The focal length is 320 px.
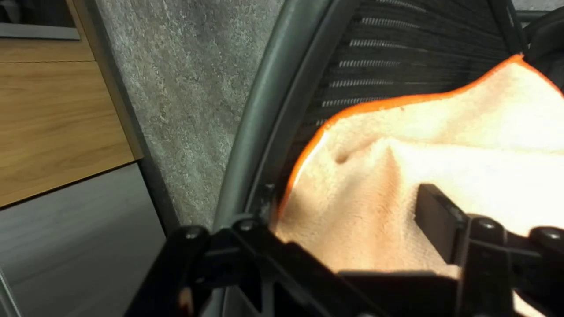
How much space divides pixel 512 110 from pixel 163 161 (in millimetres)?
1568

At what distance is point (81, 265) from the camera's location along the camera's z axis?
1.22 metres

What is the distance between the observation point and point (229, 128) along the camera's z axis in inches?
53.30

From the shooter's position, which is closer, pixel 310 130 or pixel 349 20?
pixel 349 20

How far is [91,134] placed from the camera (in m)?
1.34

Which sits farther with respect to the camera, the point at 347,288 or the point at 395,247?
the point at 395,247

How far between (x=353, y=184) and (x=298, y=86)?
0.06m

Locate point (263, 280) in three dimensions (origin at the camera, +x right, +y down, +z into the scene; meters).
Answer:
(-0.006, 0.037, 0.098)

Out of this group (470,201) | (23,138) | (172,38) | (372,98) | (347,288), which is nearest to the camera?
(347,288)

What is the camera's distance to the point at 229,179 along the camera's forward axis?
165 mm

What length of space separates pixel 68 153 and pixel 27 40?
433 millimetres

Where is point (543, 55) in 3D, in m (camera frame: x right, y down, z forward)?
(0.386, -0.154, 0.479)

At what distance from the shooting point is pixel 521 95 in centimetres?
20.5

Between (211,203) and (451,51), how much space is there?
4.629 feet

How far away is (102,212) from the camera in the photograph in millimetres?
1323

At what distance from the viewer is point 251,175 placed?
0.16 m

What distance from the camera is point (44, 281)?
3.627 ft

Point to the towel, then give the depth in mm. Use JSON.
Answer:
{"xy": [374, 189], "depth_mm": 165}
